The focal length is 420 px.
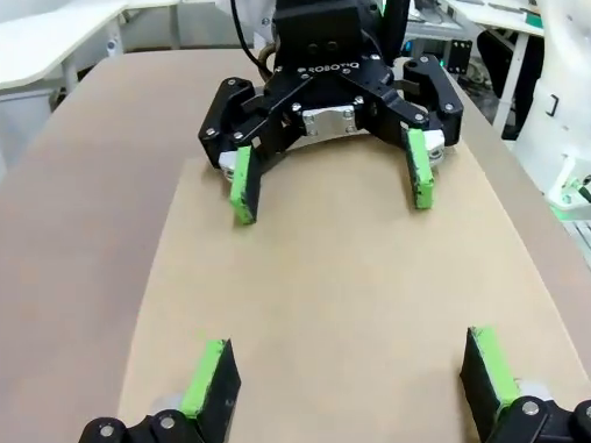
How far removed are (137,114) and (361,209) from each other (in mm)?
375

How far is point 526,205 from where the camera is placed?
1.262 ft

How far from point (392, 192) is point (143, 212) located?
227 millimetres

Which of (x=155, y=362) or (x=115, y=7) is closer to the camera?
(x=155, y=362)

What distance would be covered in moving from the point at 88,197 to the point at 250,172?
223 mm

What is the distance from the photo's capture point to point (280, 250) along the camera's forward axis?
0.203 meters

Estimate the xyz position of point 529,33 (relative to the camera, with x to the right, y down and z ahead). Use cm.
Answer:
(95.2, -77.5, 141.7)

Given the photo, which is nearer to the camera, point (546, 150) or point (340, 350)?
point (340, 350)

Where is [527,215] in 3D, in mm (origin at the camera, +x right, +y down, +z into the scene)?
(229, -5, 373)

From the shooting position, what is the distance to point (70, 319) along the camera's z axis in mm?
268

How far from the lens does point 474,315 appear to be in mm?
163

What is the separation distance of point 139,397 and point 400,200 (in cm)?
16.0

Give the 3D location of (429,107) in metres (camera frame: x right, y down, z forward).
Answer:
(0.083, -0.071, 0.245)

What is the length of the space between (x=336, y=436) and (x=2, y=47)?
111.5 centimetres

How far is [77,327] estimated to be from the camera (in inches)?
10.39

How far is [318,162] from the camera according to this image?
0.842 ft

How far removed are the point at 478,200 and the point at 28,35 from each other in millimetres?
1105

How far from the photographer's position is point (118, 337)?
0.261m

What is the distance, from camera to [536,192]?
40.3 centimetres

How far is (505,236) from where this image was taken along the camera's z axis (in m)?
0.194

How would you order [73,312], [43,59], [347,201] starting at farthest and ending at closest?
[43,59] > [73,312] > [347,201]

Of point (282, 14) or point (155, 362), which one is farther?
point (282, 14)

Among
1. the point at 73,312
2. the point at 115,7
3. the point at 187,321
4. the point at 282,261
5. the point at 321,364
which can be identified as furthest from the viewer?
the point at 115,7
